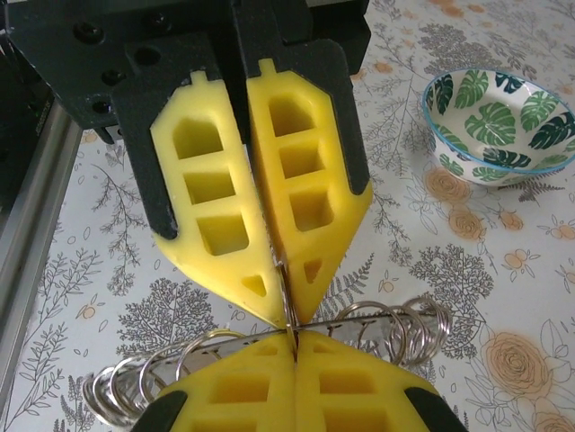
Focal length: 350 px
<question>Please report the left/right offset of the green-and-white leaf-patterned bowl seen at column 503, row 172 from the gripper. Report lengths in centimetres.</question>
<answer>right 15.2</answer>
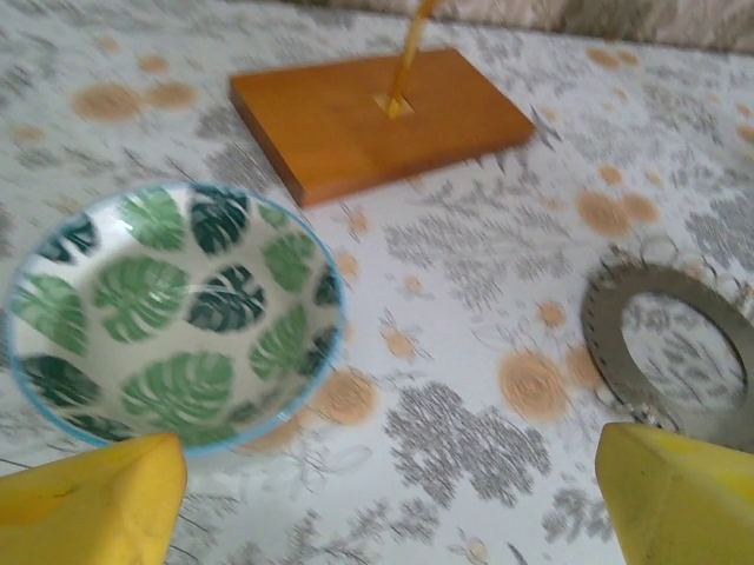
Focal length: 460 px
<question>Please report the left/right offset of the leaf-patterned bowl seen at column 312, row 265 from the gripper. Report lengths in centimetres.</question>
<answer>left 3.3</answer>
